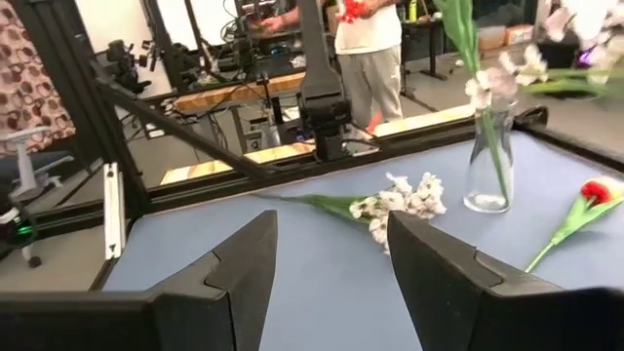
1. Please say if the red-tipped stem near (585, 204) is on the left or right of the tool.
right
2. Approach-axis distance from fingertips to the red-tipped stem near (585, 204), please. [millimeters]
about 244 mm
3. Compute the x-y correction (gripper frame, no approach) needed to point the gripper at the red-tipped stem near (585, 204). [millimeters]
right by 320 mm; down by 113 mm
